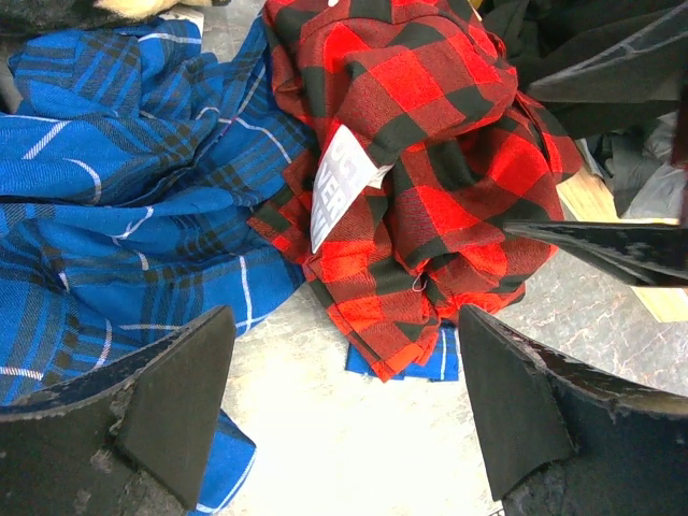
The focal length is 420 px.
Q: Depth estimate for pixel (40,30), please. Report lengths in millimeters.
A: 251 mm
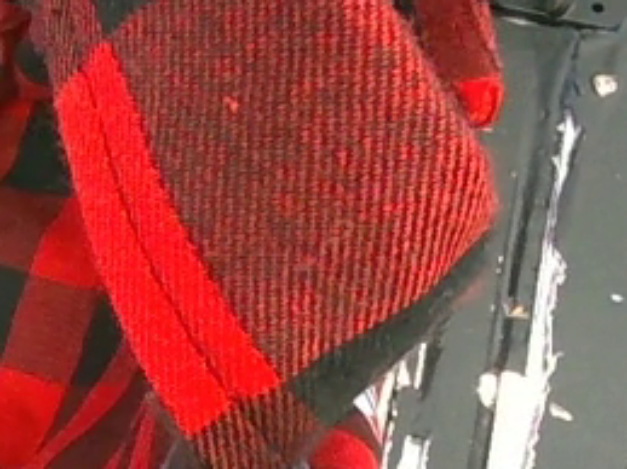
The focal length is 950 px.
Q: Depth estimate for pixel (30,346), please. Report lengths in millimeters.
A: 380 mm
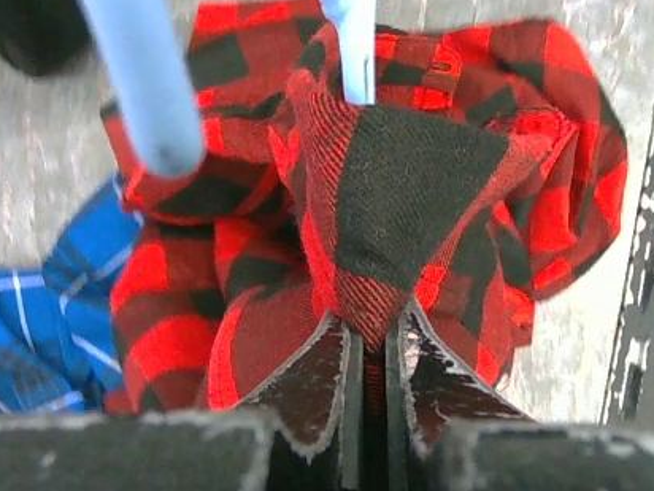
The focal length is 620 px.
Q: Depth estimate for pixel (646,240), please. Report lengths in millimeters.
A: 396 mm
